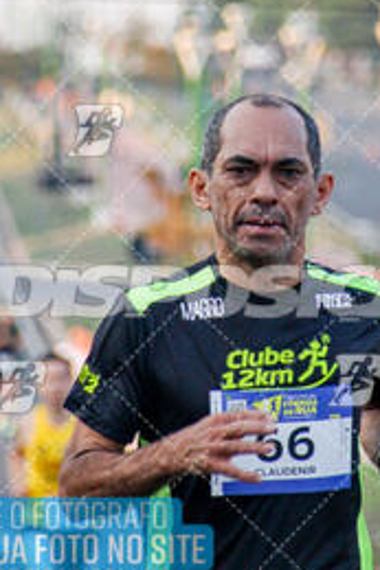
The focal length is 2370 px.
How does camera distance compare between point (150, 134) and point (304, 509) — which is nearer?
point (304, 509)

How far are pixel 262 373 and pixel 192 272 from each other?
275 millimetres

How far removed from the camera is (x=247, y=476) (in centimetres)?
420

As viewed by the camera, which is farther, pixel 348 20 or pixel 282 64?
pixel 348 20

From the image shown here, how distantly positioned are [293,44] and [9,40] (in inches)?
176

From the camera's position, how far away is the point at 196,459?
423 centimetres

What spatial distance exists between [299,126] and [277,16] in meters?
28.6

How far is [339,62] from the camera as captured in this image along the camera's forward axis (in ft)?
125

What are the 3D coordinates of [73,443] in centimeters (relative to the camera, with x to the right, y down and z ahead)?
(-23, 31, 461)

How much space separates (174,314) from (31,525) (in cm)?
369

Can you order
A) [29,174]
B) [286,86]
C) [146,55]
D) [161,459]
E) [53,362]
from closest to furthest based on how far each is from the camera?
[161,459], [53,362], [286,86], [146,55], [29,174]

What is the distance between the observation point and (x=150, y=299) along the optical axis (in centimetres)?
467

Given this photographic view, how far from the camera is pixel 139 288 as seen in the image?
470 cm

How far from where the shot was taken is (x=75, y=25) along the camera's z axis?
2685cm

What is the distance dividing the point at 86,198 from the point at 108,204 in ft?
27.0

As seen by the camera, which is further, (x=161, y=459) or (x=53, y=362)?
(x=53, y=362)

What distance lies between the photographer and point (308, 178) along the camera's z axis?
4632 mm

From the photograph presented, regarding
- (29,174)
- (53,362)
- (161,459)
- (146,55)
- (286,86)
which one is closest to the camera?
(161,459)

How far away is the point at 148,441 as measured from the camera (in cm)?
464

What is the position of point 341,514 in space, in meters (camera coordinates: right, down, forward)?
(0.29, 0.44, 4.60)

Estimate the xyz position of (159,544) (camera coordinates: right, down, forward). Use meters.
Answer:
(-0.06, 0.51, 4.68)

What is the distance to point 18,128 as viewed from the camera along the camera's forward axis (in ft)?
138

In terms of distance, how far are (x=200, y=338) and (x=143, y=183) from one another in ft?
78.7
